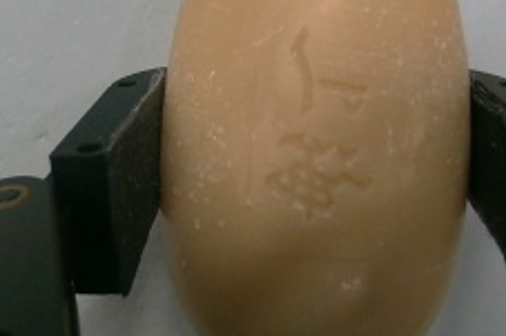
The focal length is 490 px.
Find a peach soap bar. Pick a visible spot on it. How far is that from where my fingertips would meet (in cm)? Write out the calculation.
Where the fingertips would meet: pixel (302, 95), depth ≈ 10.8 cm
Peach soap bar: pixel (315, 110), depth ≈ 7.6 cm
Ahead = object depth - fingertip depth = 7.6 - 10.8 = -3.2 cm
Right of the fingertips ≈ 0.1 cm
Down from the fingertips ≈ 0.4 cm
Distance = sqrt(ahead^2 + right^2 + down^2) = sqrt((-3.2)^2 + 0.1^2 + 0.4^2) = 3.2 cm
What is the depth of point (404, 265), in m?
0.080
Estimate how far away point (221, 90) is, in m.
0.079
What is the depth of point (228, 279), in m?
0.079
